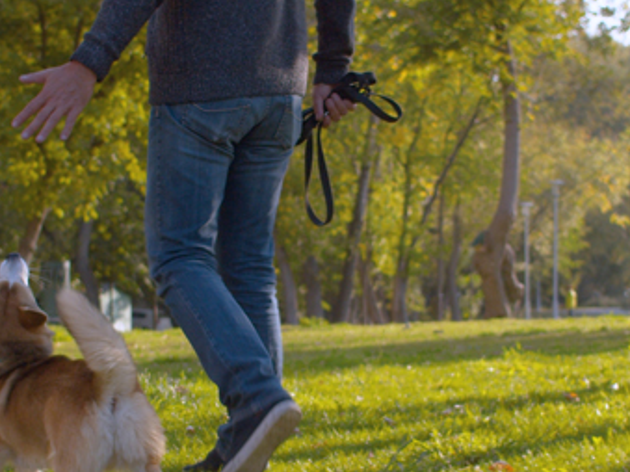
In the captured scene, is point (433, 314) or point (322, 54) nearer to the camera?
point (322, 54)

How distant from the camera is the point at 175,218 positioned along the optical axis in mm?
4089

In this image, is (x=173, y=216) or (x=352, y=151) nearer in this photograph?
(x=173, y=216)

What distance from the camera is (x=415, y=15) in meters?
19.4

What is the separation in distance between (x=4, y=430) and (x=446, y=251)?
4337 centimetres

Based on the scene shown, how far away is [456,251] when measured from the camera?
1841 inches

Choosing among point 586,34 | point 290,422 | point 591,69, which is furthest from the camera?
point 591,69

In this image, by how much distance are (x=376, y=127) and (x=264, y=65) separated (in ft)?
101

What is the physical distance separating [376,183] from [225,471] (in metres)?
37.3

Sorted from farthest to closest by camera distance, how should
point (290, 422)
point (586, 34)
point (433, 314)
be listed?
point (433, 314), point (586, 34), point (290, 422)

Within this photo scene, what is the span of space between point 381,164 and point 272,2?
37267mm

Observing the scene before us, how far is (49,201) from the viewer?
2123 centimetres

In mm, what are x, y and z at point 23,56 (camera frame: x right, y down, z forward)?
(-5163, -3169, 19214)

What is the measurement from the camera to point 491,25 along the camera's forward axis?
19.5 meters

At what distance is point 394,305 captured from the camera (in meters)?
45.7

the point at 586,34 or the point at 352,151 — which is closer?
the point at 586,34

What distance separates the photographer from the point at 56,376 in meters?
4.15

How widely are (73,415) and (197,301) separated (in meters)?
0.62

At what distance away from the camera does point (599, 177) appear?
40086mm

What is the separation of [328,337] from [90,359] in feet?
40.2

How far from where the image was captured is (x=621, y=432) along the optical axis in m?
5.04

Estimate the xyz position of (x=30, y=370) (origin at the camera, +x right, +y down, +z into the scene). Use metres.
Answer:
(-1.15, 0.54, 4.33)

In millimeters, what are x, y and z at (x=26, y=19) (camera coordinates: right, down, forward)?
(-5069, -3803, 19146)
